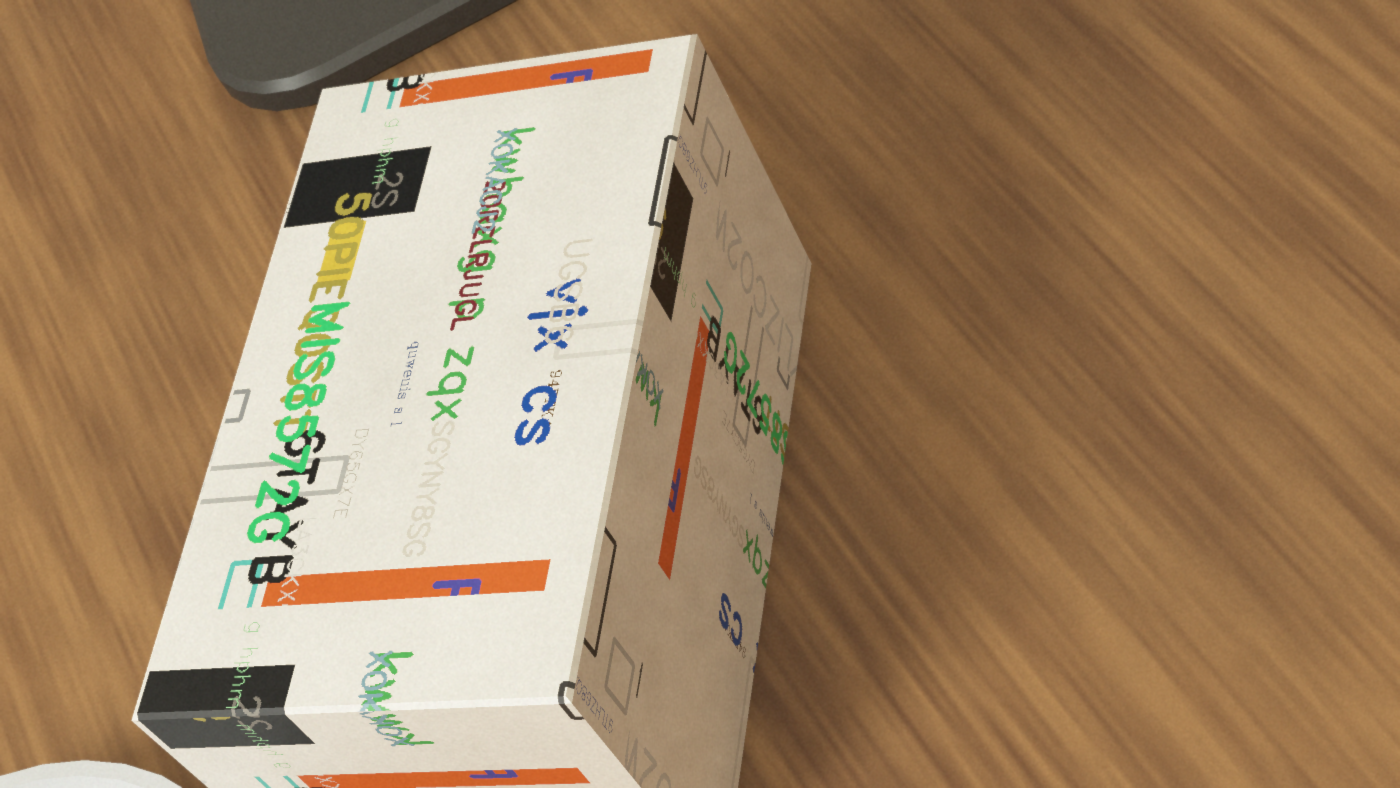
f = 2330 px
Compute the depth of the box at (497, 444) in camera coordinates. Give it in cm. About 36.4 cm from the camera.
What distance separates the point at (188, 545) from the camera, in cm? Somewhere near 37.5 cm.
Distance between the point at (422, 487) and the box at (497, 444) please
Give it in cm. 1.4 cm
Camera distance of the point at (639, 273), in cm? Roughly 37.5 cm.
